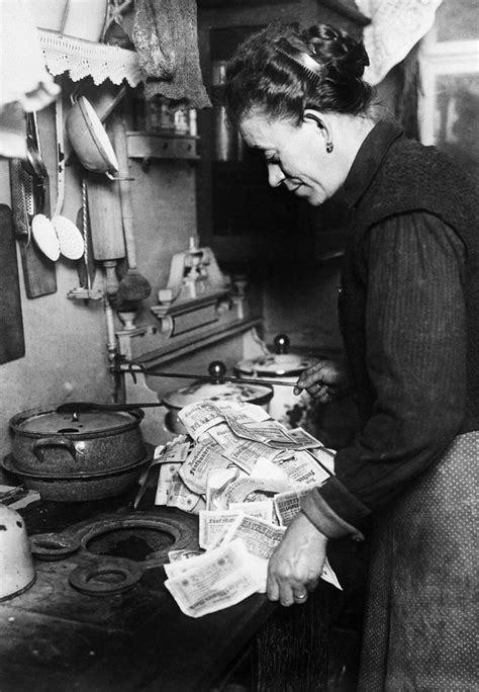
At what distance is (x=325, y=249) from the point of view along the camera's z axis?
3.61 meters

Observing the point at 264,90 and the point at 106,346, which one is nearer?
the point at 264,90

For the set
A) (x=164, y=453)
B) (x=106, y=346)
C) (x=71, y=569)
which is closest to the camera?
(x=71, y=569)

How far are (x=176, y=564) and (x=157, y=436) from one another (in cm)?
125

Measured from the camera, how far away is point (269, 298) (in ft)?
13.7

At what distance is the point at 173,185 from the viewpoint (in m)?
3.52

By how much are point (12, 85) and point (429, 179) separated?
1.10 m

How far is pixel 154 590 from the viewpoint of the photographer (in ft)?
5.62

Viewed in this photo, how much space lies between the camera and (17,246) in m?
2.51

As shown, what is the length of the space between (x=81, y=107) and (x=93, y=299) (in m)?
0.70

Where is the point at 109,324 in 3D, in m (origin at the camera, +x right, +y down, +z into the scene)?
(-0.50, -0.08, 2.98)

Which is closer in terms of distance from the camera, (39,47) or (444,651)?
(444,651)

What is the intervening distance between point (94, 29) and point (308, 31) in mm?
1119

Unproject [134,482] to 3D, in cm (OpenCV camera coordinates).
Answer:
(-31, 40, 232)

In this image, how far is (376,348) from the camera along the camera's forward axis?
141 cm

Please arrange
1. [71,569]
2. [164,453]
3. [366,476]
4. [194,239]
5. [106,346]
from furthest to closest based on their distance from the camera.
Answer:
[194,239] > [106,346] > [164,453] > [71,569] > [366,476]

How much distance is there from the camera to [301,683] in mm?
2129

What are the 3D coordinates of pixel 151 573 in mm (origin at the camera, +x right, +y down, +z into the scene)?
(-203, 520, 1791)

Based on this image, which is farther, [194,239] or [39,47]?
[194,239]

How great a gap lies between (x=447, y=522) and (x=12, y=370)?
1496mm

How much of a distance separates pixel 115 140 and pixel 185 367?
3.42 ft

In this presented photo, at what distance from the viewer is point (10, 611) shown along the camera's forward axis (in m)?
1.63

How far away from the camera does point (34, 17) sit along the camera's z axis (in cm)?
221
